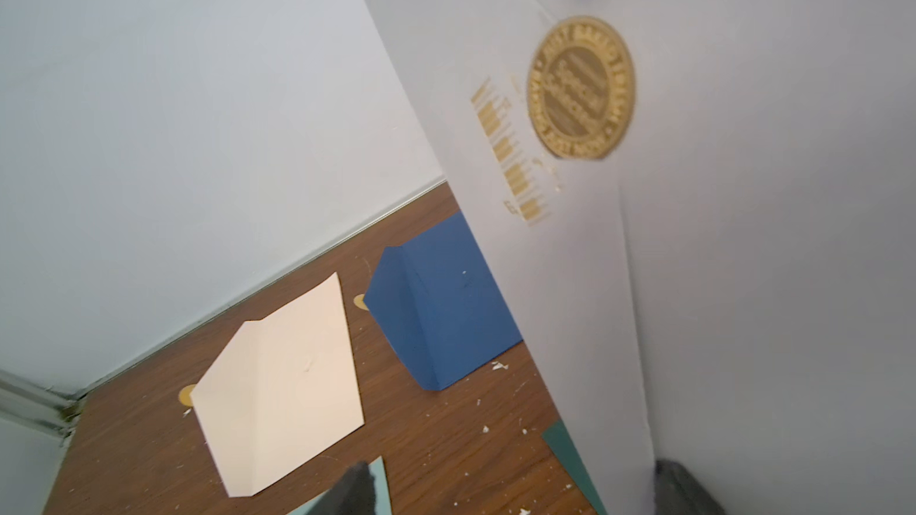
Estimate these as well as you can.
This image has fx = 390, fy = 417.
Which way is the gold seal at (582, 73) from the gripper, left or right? right
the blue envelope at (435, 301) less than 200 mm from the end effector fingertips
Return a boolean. false
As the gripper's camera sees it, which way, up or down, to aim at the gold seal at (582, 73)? up
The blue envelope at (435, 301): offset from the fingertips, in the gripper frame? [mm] left 82 mm, down 151 mm and forward 291 mm
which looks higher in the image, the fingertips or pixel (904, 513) the fingertips
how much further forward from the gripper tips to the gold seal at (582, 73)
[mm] 14 mm
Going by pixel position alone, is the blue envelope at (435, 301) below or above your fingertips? above
